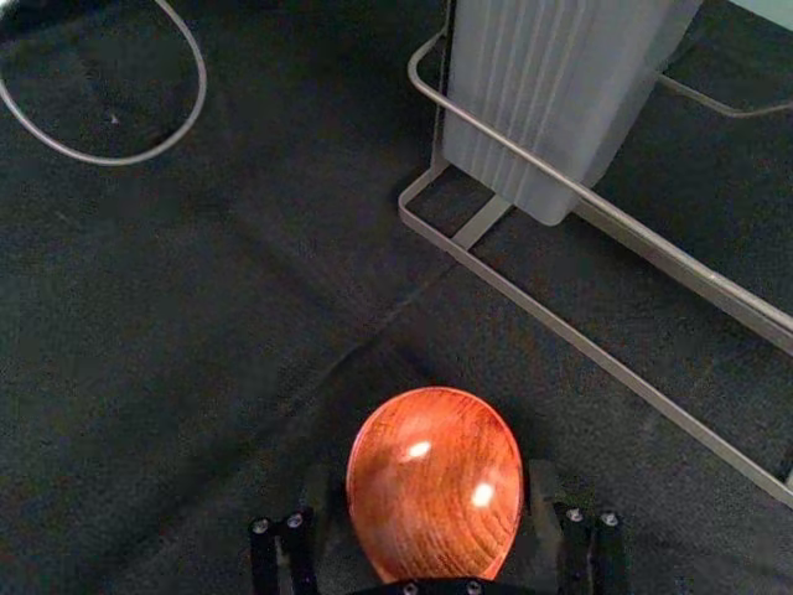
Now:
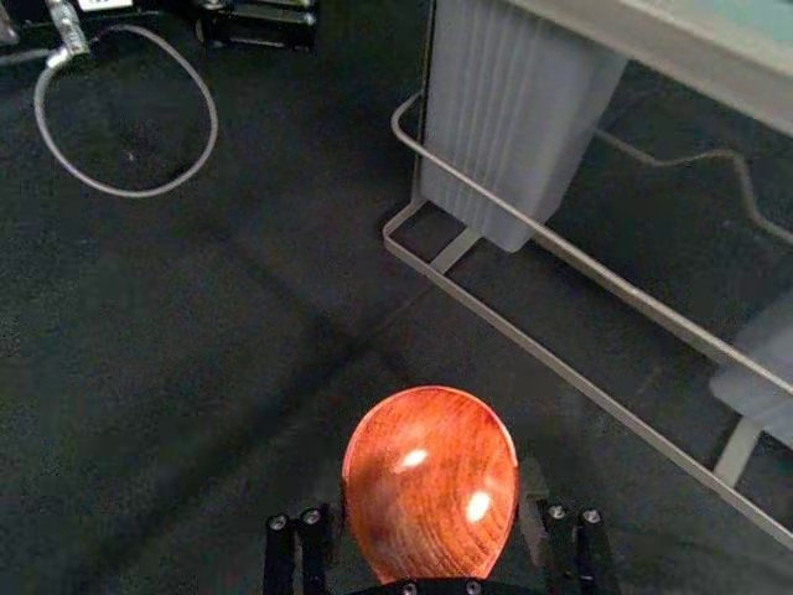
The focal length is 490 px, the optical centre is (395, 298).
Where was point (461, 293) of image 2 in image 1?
[488, 272]
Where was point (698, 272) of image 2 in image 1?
[764, 245]
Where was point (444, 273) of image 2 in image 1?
[468, 249]
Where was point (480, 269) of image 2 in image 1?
[510, 244]
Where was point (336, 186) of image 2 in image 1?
[343, 149]
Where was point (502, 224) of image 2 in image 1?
[541, 192]
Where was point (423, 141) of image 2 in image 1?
[446, 92]
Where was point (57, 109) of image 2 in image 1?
[29, 65]
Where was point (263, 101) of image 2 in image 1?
[260, 51]
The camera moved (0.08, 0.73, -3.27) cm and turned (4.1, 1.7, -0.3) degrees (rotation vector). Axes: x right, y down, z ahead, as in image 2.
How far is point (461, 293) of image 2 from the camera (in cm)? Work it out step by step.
Same point in image 1: (488, 272)
Lens distortion: small
Corrected for the turn = (488, 272) rotated by (-4.1, -1.7, 0.3) degrees = (473, 308)
Shift in y = 308 - 293 = 15 px
Pixels from centre = 308 - 298 = 10 px
Depth = (focal length × move down - pixels from centre × move ahead) / shift = (490 × 0.73 - 10 × (-3.27)) / 15 = (357.7 - (-32.7)) / 15 = 390.4 / 15 = 26.0 cm
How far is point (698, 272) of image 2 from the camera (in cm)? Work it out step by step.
Same point in image 1: (764, 245)
Lens distortion: small
Corrected for the turn = (764, 245) rotated by (-4.1, -1.7, 0.3) degrees = (740, 283)
Shift in x = 740 - 698 = 42 px
Pixels from centre = 740 - 395 = 345 px
Depth = (focal length × move right - pixels from centre × move ahead) / shift = (490 × 0.08 - 345 × (-3.27)) / 42 = (39.2 - (-1128.15)) / 42 = 1167.35 / 42 = 27.8 cm
